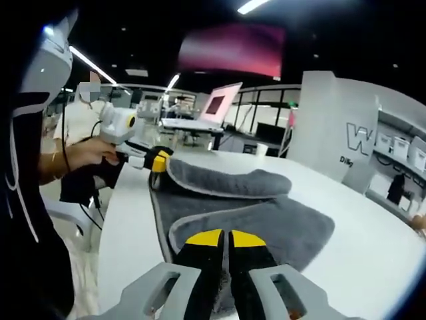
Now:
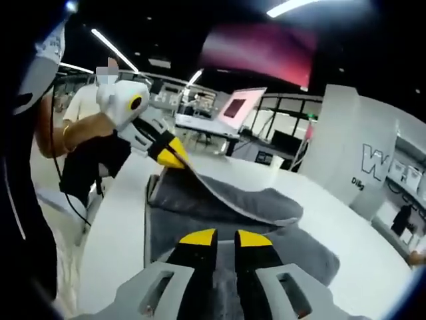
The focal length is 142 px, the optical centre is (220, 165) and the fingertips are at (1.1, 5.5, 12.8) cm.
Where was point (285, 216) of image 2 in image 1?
[274, 189]
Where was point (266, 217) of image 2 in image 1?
[257, 194]
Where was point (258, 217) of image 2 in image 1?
[250, 195]
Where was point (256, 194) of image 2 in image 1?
[246, 176]
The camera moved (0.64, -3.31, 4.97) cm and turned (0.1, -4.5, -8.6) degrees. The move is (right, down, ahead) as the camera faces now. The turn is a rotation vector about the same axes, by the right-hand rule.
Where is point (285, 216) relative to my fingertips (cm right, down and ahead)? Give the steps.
In image 1: (274, 189)
Lens distortion: too large to triangulate
Estimated depth ≈ 28.8 cm
Right of the camera ≈ 15.0 cm
Down from the camera ≈ 11.7 cm
Offset = (right, down, depth) − fingertips = (15.0, 11.7, 28.8) − (1.1, 5.5, 12.8) = (13.9, 6.2, 16.0) cm
If I closed now, would that point be between the fingertips? no
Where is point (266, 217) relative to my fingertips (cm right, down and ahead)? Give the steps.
In image 1: (257, 194)
Lens distortion: too large to triangulate
Estimated depth ≈ 28.2 cm
Right of the camera ≈ 10.1 cm
Down from the camera ≈ 11.3 cm
Offset = (right, down, depth) − fingertips = (10.1, 11.3, 28.2) − (1.1, 5.5, 12.8) = (9.0, 5.8, 15.4) cm
If I closed now, would that point be between the fingertips? no
